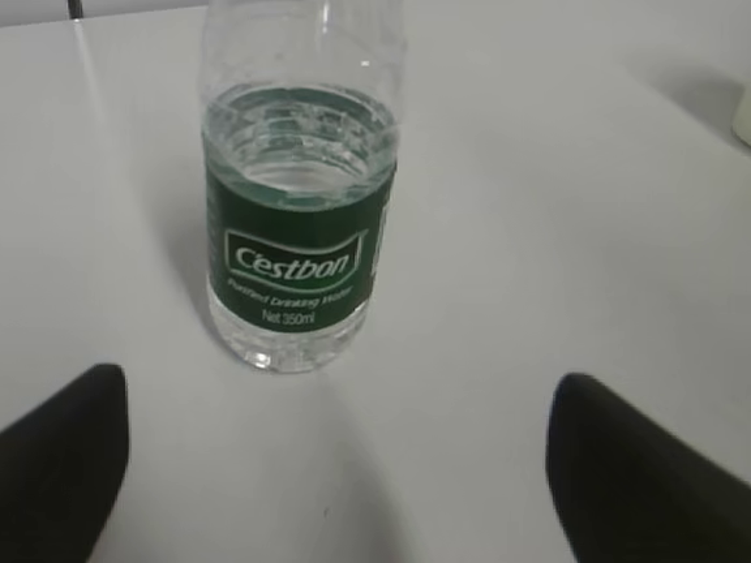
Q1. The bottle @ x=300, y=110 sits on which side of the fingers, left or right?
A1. Left.

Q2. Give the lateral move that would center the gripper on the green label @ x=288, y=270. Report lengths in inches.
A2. Left by 0.6 inches.

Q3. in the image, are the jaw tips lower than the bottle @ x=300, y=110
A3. Yes.

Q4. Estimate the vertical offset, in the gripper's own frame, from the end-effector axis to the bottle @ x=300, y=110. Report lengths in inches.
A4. Up by 1.6 inches.

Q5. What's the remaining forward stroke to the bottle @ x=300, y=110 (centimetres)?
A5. 8.8 centimetres.

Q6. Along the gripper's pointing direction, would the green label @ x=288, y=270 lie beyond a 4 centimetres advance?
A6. Yes.

